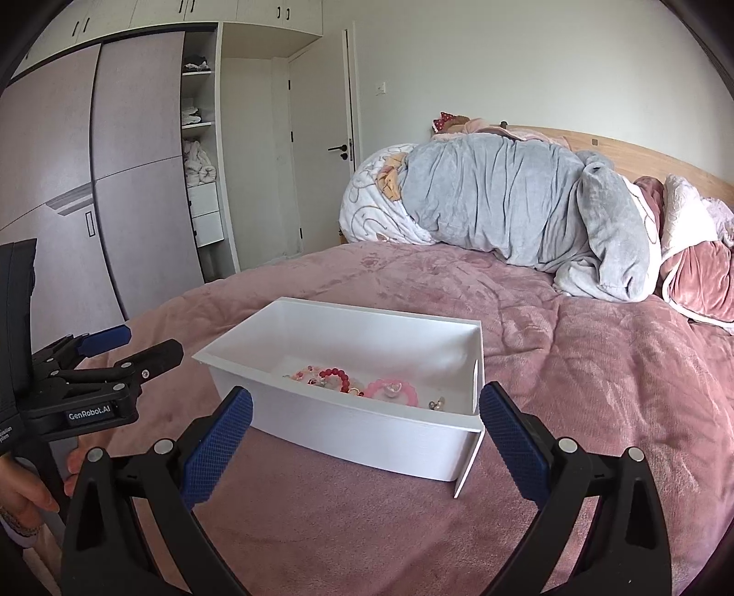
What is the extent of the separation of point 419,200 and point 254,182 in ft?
6.327

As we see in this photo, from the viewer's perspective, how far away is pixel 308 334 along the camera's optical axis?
407mm

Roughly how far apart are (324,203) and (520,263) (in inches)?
71.72

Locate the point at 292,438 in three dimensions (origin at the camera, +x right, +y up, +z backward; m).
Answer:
(-0.080, -0.144, -0.272)

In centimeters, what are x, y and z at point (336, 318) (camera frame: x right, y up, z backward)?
(-4.1, -1.9, -38.1)

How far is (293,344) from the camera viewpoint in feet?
1.393

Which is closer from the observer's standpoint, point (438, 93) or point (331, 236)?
point (438, 93)

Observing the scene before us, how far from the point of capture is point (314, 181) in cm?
220.1

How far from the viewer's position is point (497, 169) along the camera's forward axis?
71.7 cm

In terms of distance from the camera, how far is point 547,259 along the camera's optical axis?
2.266 ft

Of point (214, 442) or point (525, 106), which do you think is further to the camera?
point (525, 106)

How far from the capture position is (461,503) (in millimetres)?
198

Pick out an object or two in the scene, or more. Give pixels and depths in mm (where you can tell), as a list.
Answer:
- red bead bracelet [335, 372]
- white plastic bin [367, 436]: 223 mm
- pink bracelet [392, 390]
- pink bedspread [574, 367]: 329 mm

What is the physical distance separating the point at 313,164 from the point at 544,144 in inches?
74.69

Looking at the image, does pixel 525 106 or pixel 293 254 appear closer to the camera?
pixel 525 106

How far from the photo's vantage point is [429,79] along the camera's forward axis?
121.2 centimetres

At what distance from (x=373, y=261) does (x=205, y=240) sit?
1.370 m

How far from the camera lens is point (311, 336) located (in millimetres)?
406
